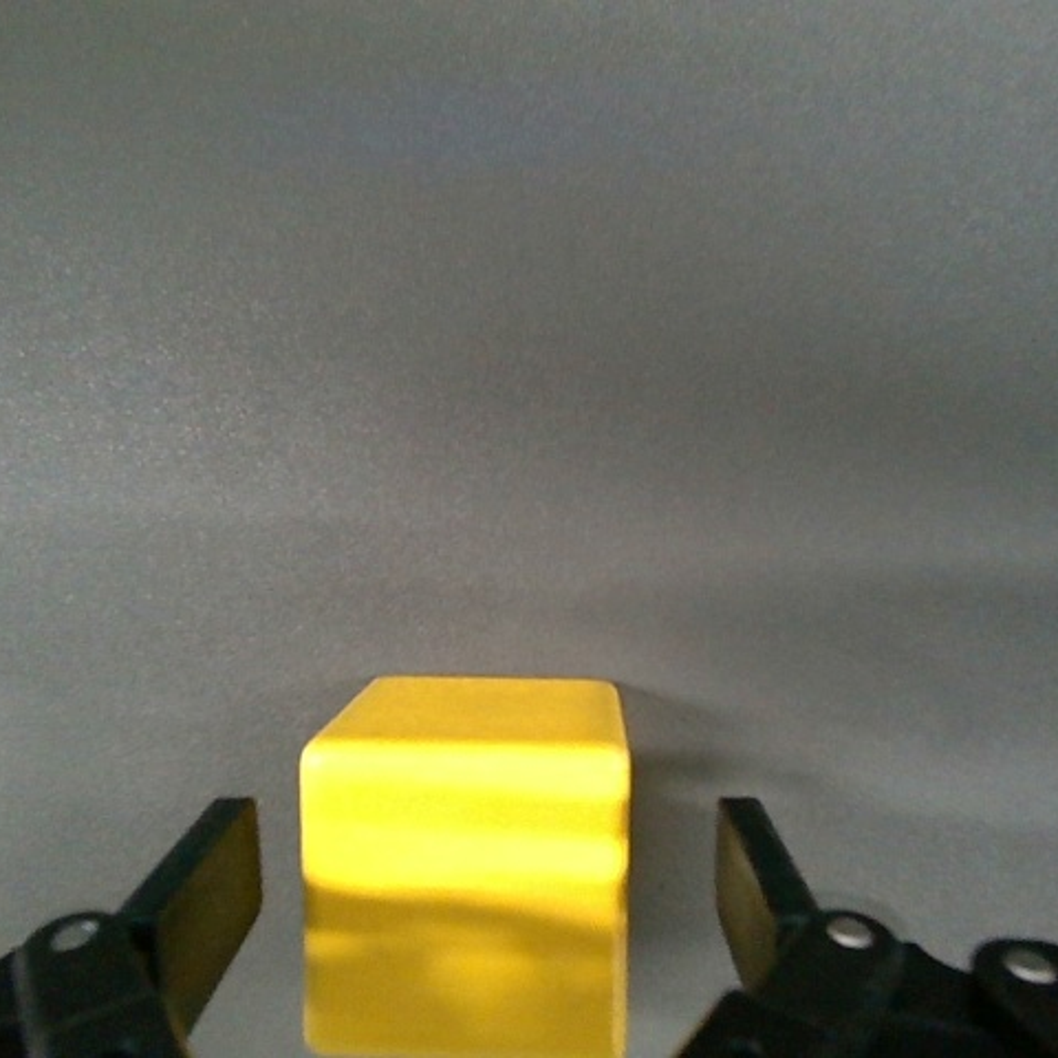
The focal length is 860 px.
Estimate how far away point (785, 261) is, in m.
0.169
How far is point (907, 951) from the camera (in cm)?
10.8
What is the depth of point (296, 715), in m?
0.176
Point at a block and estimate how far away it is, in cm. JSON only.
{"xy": [468, 871], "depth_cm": 12.8}
